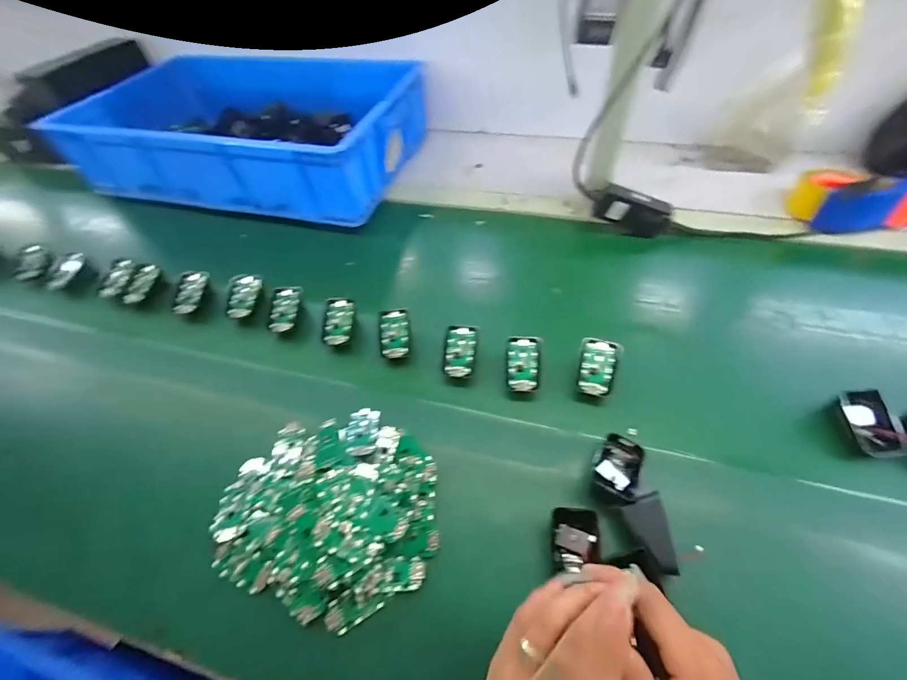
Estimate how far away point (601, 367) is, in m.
0.458
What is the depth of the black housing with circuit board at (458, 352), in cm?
49.1
